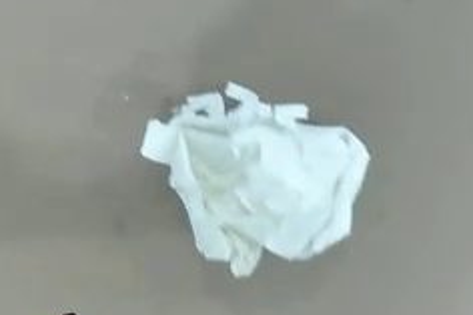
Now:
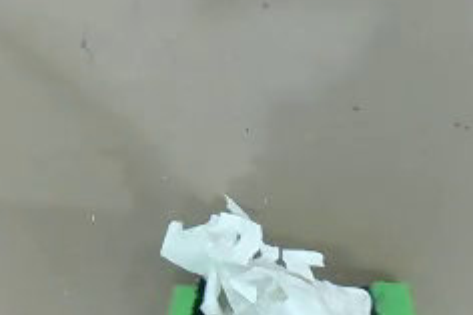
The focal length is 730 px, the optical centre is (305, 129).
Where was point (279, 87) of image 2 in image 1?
out of view
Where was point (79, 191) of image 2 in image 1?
[107, 75]
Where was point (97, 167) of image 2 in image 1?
[123, 53]
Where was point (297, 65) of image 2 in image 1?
out of view
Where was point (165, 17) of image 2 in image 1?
out of view
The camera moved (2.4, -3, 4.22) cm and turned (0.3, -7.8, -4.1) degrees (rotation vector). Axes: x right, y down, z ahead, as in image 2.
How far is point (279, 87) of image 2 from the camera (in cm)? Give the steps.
Match in image 1: out of view, so can't triangulate
Depth ≈ 14.4 cm
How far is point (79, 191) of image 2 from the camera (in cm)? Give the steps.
Match in image 1: (107, 75)
Lens distortion: too large to triangulate
Depth ≈ 15.4 cm
